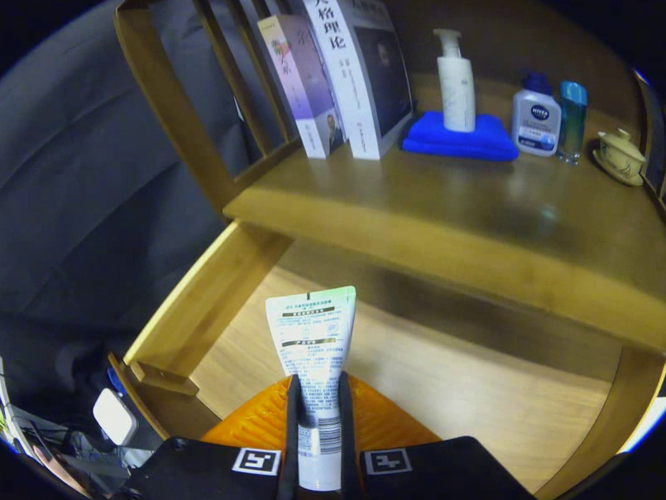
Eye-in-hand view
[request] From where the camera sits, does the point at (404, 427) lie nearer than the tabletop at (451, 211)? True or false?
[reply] true
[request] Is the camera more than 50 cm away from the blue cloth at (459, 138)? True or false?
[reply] false
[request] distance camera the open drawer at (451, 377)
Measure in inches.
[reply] I'd say 8.3 in.
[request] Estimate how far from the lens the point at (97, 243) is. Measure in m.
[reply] 0.547 m from the camera.
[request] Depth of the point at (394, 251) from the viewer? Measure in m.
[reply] 0.200 m.
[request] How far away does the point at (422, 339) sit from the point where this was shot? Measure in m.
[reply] That's 0.247 m.
